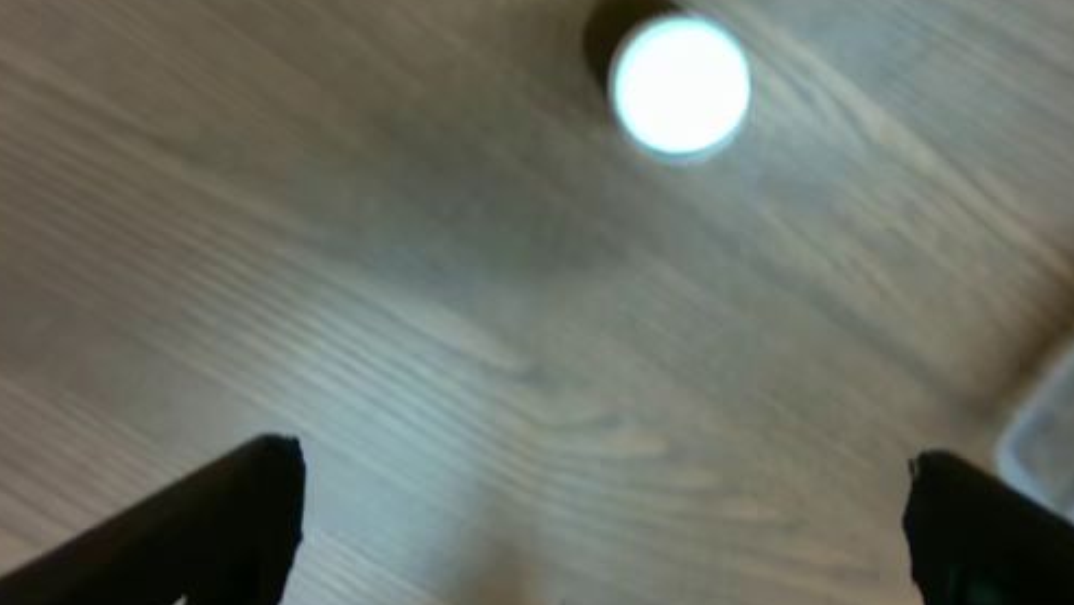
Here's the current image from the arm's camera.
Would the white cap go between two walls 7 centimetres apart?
yes
